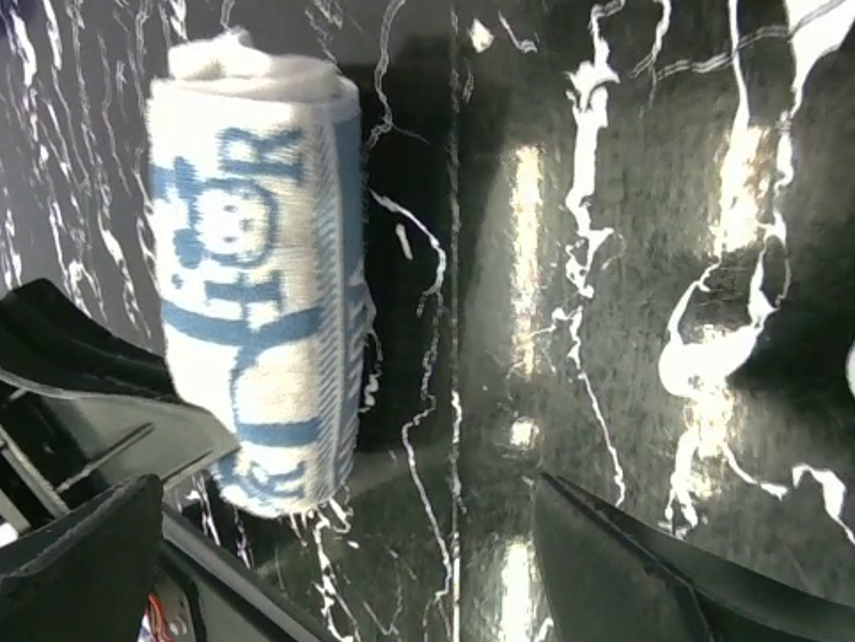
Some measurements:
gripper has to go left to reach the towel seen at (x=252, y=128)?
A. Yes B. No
A
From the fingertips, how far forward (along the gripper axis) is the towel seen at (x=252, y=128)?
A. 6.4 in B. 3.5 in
B
